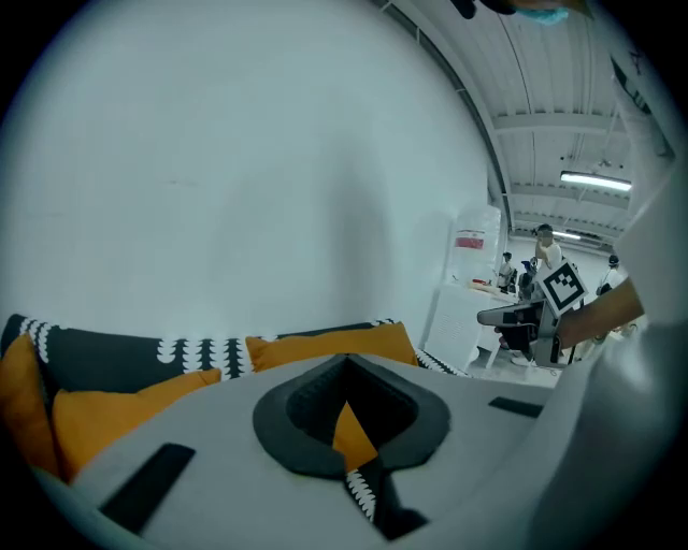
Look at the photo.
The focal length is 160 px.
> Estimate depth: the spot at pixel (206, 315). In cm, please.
Approximately 32.5 centimeters.
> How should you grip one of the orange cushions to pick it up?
Pinch an edge or corner firmly.
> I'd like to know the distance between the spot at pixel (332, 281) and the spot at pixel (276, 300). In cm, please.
Approximately 18.0 centimeters.
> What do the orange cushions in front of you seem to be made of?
They seem to be covered in soft fabric.
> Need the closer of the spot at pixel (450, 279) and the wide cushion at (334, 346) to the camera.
The wide cushion at (334, 346).
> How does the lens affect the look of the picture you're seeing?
The wide fisheye lens bends straight lines and leaves the corners dark.
